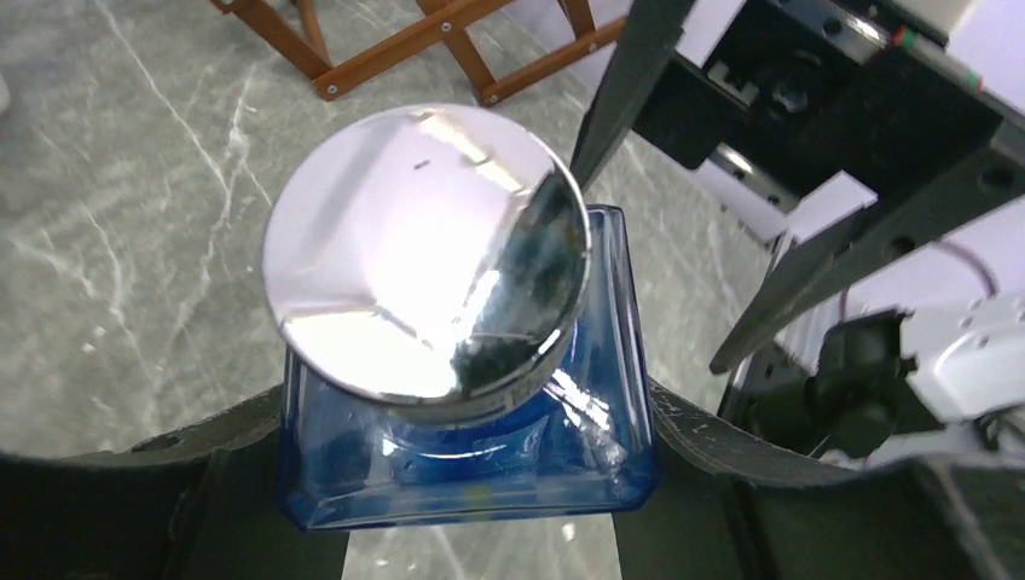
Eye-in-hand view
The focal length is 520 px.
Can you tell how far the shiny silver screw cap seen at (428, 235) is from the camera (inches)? The depth is 2.4 in.
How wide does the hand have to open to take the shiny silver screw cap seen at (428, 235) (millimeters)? Around 38 mm, I'd say.
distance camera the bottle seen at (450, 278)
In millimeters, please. It's roughly 59 mm from the lens.
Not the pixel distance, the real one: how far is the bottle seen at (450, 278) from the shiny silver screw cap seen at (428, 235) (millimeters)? Just about 6 mm.
